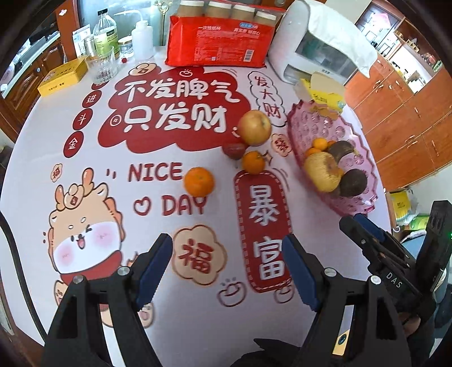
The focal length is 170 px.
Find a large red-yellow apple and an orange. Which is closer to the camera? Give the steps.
Large red-yellow apple: at (254, 126), depth ≈ 27.6 cm
Orange: at (198, 180), depth ≈ 24.4 cm
Comparison: 24.4 < 27.6
Closer: orange
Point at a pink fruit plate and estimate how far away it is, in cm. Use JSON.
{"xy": [306, 125], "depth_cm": 34.2}
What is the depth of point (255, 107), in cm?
36.4
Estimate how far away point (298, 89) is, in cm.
41.2
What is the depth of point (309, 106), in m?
0.322
